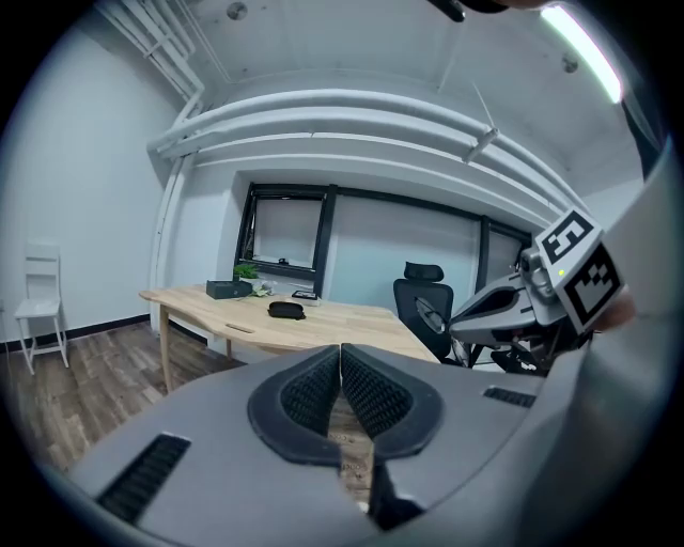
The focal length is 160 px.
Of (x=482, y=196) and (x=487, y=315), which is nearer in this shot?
(x=487, y=315)

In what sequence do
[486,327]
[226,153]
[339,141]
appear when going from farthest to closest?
[226,153], [339,141], [486,327]

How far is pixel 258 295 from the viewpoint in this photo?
3.194ft

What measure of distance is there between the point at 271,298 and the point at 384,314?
745 millimetres

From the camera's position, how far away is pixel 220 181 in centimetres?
127.8

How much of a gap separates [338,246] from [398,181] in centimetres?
81.6

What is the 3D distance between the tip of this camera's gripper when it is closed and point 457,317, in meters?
0.144

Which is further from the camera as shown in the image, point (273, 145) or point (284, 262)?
point (284, 262)

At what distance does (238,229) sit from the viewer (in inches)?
59.73

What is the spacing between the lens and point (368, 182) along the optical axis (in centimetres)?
133.7

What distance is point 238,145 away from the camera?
3.804 ft

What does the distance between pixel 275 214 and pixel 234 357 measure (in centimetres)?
155.6

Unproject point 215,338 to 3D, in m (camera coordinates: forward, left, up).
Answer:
(1.315, 1.264, -0.688)

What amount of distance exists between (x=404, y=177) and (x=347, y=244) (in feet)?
2.611

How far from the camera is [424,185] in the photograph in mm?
1191

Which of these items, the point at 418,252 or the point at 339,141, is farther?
the point at 418,252

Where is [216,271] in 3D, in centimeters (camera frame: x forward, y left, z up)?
(128.9, 115.9, -1.5)

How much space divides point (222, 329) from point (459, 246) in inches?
80.38

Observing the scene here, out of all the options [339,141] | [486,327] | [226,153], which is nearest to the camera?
[486,327]

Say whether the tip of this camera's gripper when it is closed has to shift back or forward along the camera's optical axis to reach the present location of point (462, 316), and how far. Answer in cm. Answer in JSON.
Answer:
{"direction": "forward", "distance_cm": 5.1}

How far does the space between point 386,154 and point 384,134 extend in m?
0.228

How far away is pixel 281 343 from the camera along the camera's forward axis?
48.4 centimetres

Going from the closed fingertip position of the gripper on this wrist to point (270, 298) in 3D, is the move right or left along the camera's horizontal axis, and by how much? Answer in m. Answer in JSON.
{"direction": "left", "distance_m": 0.463}

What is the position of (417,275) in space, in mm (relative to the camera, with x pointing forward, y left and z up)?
(1234, -626, -39)

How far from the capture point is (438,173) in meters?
1.165

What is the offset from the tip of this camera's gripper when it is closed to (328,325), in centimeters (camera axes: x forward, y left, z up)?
(59.9, 6.2, -19.8)

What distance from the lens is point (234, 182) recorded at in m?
1.281
